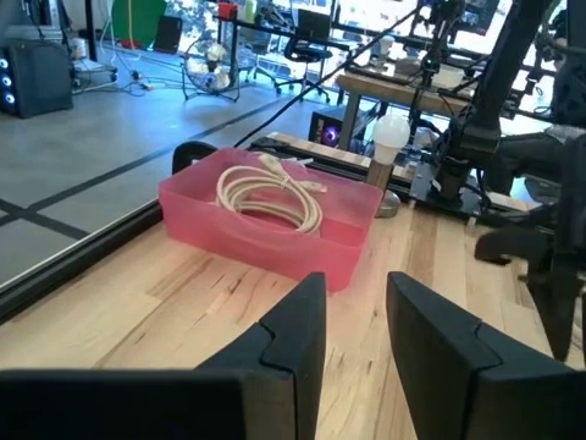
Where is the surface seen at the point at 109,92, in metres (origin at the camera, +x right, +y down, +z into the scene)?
(-1.783, -1.243, 3.984)

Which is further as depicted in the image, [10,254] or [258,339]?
[10,254]

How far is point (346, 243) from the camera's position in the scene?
21.91 inches

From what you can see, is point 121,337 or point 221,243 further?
point 221,243

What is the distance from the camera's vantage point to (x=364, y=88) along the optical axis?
186.1 cm

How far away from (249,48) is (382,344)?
14.741 feet

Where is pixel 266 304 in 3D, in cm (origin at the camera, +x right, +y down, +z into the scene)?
(-2.8, 9.1, 42.8)

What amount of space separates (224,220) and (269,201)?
0.145 meters

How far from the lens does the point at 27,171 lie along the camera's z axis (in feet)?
7.877

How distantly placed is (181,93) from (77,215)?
8.585 feet

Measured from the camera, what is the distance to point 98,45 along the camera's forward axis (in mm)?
4379

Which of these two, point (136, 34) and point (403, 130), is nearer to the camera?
point (403, 130)

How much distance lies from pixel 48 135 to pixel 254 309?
3083mm

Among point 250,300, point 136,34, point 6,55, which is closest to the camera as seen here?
point 250,300

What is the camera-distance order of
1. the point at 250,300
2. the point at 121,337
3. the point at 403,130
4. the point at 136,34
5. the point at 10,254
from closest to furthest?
the point at 121,337
the point at 250,300
the point at 403,130
the point at 10,254
the point at 136,34

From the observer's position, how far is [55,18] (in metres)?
3.541

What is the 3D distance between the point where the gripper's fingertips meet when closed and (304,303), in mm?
29

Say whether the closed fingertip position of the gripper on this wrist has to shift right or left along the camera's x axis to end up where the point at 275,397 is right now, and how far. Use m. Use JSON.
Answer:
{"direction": "left", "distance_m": 0.020}

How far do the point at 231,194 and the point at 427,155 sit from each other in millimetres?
363

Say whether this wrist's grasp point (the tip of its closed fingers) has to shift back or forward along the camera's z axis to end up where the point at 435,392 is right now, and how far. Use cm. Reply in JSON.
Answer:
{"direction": "back", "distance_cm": 3.7}

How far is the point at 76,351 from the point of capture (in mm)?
347

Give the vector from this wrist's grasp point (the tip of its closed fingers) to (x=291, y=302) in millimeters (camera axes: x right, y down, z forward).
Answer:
(-19, -3, -24)

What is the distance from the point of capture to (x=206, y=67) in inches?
167.22

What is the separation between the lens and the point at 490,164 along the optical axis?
2.063ft

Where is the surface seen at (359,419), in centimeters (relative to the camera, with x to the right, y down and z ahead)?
(5.5, 16.5, 32.1)

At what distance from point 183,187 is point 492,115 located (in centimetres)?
47.1

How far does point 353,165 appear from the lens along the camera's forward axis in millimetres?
784
